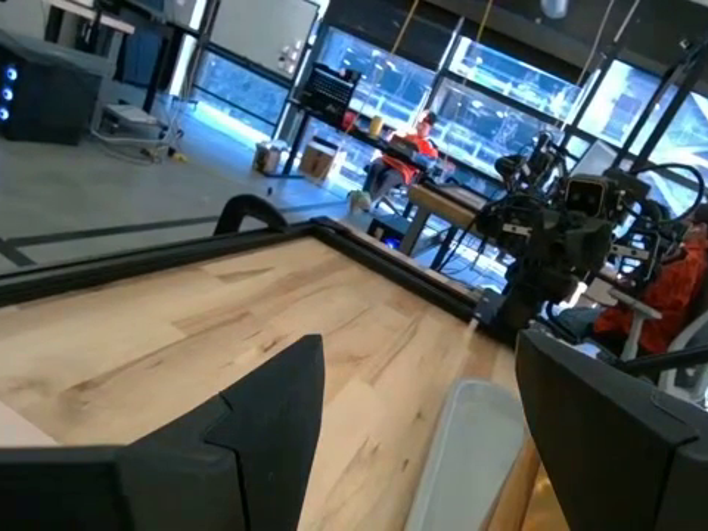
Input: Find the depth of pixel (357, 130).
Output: 4347 millimetres
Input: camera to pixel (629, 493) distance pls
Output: 64 millimetres
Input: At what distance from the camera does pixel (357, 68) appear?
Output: 4478 millimetres
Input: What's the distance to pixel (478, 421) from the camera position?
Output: 485 millimetres
